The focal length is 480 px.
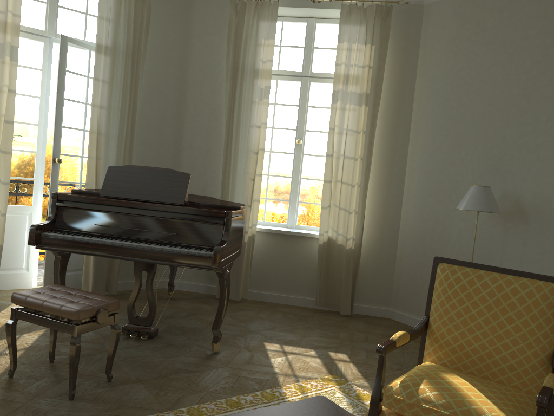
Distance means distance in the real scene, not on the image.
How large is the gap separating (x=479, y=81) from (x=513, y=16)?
63 centimetres

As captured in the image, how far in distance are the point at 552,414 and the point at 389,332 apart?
8.71ft

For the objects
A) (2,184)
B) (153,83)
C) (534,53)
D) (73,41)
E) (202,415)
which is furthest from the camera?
(153,83)

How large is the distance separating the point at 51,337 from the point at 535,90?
4.42m

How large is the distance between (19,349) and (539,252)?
4280 millimetres

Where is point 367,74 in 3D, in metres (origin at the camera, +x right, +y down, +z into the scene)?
(0.99, -1.45, 5.22)

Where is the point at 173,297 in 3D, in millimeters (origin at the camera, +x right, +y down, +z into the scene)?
(-1147, 991, 5340)

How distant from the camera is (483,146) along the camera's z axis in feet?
15.2

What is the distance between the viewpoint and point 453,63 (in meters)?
4.93

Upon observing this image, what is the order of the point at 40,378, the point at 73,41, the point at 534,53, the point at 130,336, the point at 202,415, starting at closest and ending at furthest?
the point at 202,415
the point at 40,378
the point at 130,336
the point at 534,53
the point at 73,41

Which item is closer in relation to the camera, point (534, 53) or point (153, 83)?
point (534, 53)

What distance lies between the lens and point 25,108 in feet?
16.5

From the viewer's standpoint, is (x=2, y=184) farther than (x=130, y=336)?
Yes

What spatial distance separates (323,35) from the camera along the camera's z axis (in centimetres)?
574

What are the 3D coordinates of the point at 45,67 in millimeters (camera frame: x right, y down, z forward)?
(-2460, -1490, 5092)

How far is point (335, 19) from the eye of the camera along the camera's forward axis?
571 centimetres

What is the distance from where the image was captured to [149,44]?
5.42 m

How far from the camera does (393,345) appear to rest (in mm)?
2321

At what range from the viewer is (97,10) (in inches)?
211

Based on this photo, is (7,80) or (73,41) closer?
(7,80)

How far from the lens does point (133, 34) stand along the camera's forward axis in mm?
5164

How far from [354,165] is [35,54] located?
11.7 feet

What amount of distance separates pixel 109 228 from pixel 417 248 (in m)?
3.18
